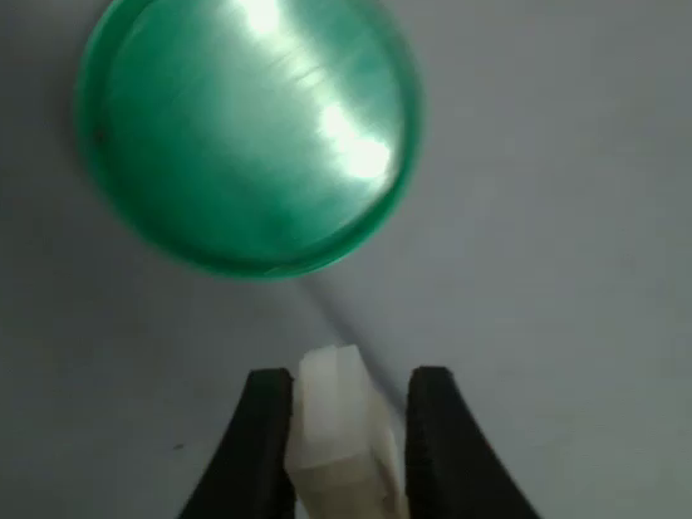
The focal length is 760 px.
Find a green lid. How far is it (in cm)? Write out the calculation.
Position in the image: (248, 86)
Opposite edges: (91, 39), (407, 175)
Size in pixels = √((407 - 91)² + (175 - 39)²) = 344 px
Real size ≈ 8.9 cm
Depth = focal length × real size / size in pixels = 760 × 8.9 / 344 = 19.7 cm
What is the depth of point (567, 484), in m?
0.250
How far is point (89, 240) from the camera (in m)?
0.204
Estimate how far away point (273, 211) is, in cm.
20.7
